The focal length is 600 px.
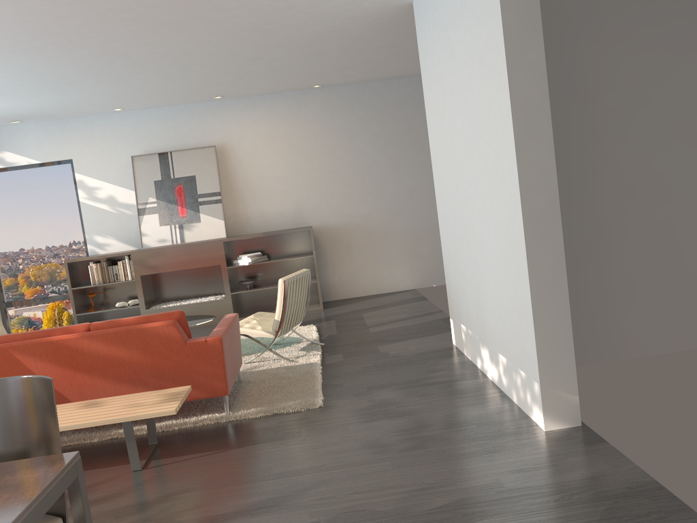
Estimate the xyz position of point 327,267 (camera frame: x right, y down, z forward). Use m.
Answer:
(-0.31, 0.18, 9.09)

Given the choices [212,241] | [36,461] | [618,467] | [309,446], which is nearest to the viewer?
[36,461]

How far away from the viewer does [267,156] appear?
8889mm

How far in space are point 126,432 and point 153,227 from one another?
533cm

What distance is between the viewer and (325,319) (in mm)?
7694

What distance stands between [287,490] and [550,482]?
4.35 ft

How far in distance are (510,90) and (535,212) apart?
69 centimetres

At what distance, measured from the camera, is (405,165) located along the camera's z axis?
9.03 m

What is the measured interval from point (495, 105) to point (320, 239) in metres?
5.67

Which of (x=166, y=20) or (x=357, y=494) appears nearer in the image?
(x=357, y=494)

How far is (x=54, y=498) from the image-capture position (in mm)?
1910

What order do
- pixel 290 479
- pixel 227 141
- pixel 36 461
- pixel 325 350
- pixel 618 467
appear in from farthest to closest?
pixel 227 141 > pixel 325 350 > pixel 290 479 > pixel 618 467 > pixel 36 461

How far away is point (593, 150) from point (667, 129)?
57 cm

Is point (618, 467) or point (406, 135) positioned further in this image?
point (406, 135)

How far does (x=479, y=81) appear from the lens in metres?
3.81

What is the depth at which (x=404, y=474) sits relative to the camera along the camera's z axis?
3172 mm

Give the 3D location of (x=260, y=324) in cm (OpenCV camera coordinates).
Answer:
(-87, 67, 595)

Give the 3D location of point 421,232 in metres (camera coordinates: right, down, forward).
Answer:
(1.11, -0.36, 9.13)

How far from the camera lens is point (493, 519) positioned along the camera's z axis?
2.65 metres

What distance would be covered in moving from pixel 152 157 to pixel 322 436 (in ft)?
19.8

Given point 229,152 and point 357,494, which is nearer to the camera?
point 357,494

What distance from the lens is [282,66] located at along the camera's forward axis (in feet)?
23.7

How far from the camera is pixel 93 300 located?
28.7ft
